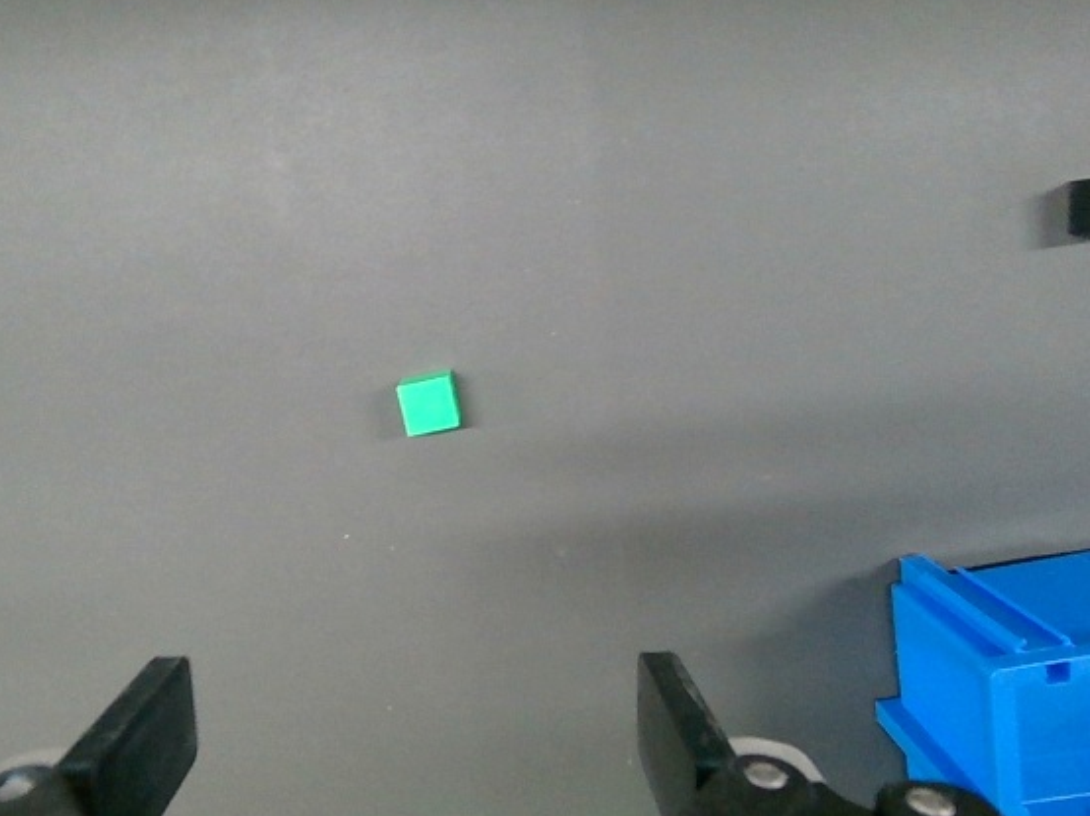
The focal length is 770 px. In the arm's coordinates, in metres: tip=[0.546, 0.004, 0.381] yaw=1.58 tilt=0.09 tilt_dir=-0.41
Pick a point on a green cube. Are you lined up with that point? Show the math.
Green cube: at (431, 404)
Going straight down, the gripper lands at: (472, 411)
Error right in the image ≈ -0.027 m
Error up in the image ≈ 0.010 m
Image right, in the arm's axes = (cos(yaw), sin(yaw)) = (cos(1.58), sin(1.58)) = (-0.009, 1.000)
Image up, in the arm's axes = (-sin(yaw), cos(yaw)) = (-1.000, -0.009)
Move = error right × image right + error up × image up = -0.027 × (-0.009, 1.000) + 0.010 × (-1.000, -0.009) = (-0.010, -0.027) m
Target = tip + move = (0.546, 0.004) + (-0.010, -0.027) = (0.536, -0.023) m
Length of the move = √((-0.010)² + (-0.027)²) = 0.029 m
Lined up (within 0.02 m)? 0.029 ≥ 0.02, so no
